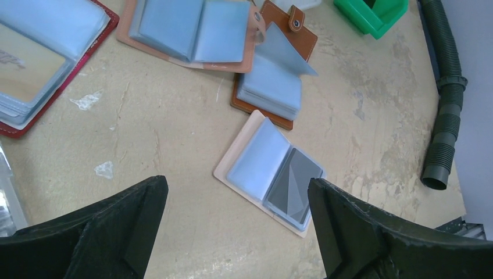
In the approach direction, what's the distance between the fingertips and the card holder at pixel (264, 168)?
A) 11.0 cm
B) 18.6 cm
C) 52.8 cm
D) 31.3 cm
A
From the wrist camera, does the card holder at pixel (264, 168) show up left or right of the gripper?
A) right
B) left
A
